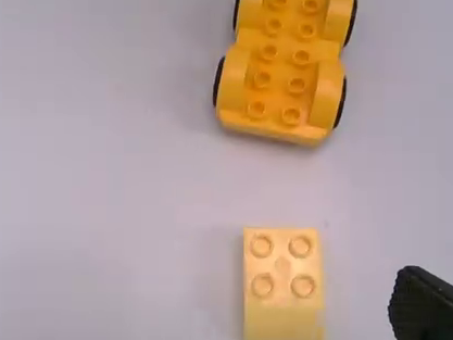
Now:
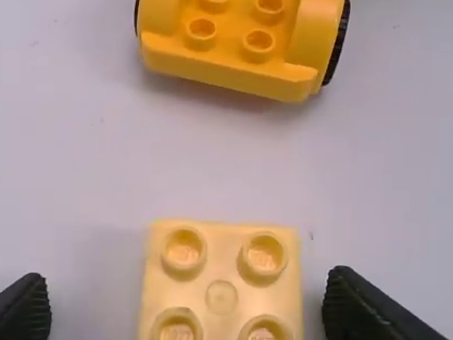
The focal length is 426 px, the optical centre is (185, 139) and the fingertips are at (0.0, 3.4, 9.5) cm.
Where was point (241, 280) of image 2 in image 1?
[291, 257]
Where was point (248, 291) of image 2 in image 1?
[294, 262]
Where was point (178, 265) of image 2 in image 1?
[259, 251]
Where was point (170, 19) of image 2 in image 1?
[238, 102]
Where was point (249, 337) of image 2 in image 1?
[296, 283]
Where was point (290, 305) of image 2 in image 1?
[315, 268]
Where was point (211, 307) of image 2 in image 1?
[278, 271]
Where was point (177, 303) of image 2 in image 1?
[261, 269]
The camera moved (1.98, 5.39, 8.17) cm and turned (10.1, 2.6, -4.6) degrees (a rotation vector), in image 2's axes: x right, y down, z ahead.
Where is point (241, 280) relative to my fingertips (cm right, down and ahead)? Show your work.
In image 1: (291, 257)
Lens distortion: small
Corrected for the turn = (291, 257) rotated by (-10.1, -2.6, 4.6) degrees = (264, 349)
Shift in y = 349 − 280 = 69 px
Pixels from centre = 349 − 139 = 210 px
Depth = (focal length × move down − pixels from centre × move ahead) / shift = (426 × 5.39 − 210 × 8.17) / 69 = (2296.14 − 1715.7) / 69 = 580.44 / 69 = 8.4 cm
Right of the camera = (x − centre x) × depth / focal length = (241 − 185) × 8.4 / 426 = 1.1 cm
Down from the camera = (y − centre y) × depth / focal length = (280 − 139) × 8.4 / 426 = 2.8 cm
From the fingertips = (right, down, depth) − fingertips = (1.1, 2.8, 8.4) − (0.0, 3.4, 9.5) = (1.1, -0.6, -1.1) cm
Would the fingertips close on that exact spot? maybe
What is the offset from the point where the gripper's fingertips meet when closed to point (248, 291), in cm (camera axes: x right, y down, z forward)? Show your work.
In image 1: (294, 262)
Lens distortion: small
Corrected for the turn = (294, 262) rotated by (-10.1, -2.6, 4.6) degrees = (267, 355)
Shift in y = 355 − 291 = 64 px
Pixels from centre = 355 − 139 = 216 px
Depth = (focal length × move down − pixels from centre × move ahead) / shift = (426 × 5.39 − 216 × 8.17) / 64 = (2296.14 − 1764.72) / 64 = 531.42 / 64 = 8.3 cm
Right of the camera = (x − centre x) × depth / focal length = (248 − 185) × 8.3 / 426 = 1.2 cm
Down from the camera = (y − centre y) × depth / focal length = (291 − 139) × 8.3 / 426 = 3.0 cm
From the fingertips = (right, down, depth) − fingertips = (1.2, 3.0, 8.3) − (0.0, 3.4, 9.5) = (1.2, -0.4, -1.2) cm
Would the fingertips close on that exact spot? yes
